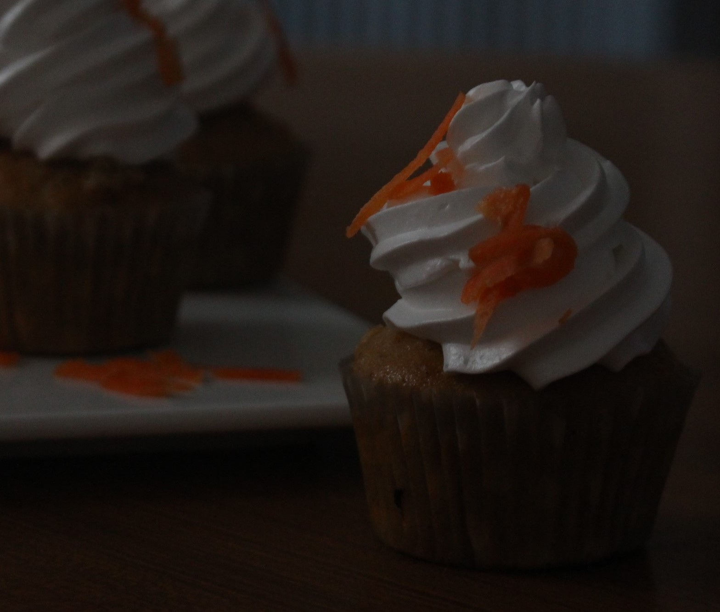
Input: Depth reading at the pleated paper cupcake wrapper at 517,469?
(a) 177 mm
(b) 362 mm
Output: b
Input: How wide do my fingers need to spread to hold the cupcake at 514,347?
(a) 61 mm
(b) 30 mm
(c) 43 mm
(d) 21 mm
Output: a
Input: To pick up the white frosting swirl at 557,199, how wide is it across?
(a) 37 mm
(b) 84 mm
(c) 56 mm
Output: c
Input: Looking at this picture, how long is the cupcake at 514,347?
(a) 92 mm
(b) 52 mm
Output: a
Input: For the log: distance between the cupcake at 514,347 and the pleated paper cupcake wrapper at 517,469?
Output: 24 mm
